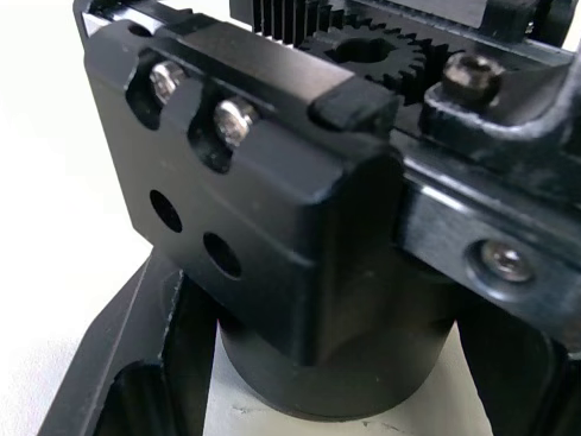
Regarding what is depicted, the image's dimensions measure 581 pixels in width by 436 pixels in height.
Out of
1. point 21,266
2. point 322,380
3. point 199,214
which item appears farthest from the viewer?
point 21,266

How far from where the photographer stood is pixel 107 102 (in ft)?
0.18

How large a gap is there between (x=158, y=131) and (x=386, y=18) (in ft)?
0.12

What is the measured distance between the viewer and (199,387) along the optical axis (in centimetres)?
7.2

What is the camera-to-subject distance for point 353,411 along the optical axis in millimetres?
81

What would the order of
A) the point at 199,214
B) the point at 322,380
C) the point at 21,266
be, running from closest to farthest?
the point at 199,214 < the point at 322,380 < the point at 21,266

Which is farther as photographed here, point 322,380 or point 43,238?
point 43,238

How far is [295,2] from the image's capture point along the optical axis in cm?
6.6

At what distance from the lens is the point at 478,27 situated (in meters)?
0.06

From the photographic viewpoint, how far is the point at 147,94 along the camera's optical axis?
2.12 inches

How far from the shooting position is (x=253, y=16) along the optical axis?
0.07 metres

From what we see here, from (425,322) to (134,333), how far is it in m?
0.04

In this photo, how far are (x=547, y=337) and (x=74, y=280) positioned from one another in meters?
0.09

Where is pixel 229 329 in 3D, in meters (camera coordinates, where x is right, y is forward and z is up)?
(-0.010, 0.077, -0.018)

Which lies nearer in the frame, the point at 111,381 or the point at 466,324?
the point at 111,381

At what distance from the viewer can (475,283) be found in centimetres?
5.0

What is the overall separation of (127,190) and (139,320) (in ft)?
0.06

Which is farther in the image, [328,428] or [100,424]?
[328,428]

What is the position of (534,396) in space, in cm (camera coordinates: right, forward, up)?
(3.3, 6.4, -2.4)

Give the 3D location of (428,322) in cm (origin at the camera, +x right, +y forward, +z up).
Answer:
(2.0, 6.7, -1.5)

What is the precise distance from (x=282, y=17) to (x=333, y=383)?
0.06m

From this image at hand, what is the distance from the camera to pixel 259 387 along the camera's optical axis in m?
0.08
